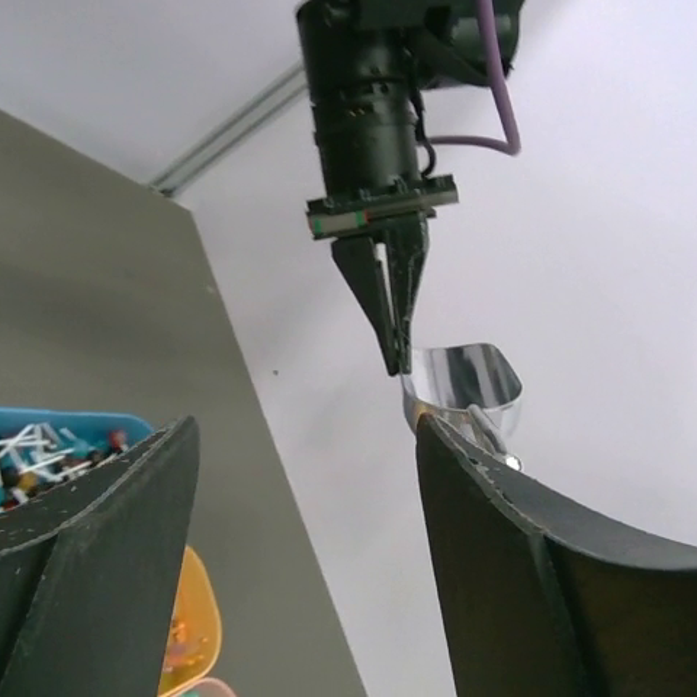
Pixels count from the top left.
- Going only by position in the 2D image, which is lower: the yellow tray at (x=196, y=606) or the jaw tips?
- the yellow tray at (x=196, y=606)
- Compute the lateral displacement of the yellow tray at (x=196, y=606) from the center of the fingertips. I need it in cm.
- 9.2 cm to the left
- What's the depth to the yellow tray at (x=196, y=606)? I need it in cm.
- 43.8 cm
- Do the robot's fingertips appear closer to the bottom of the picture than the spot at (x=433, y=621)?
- no
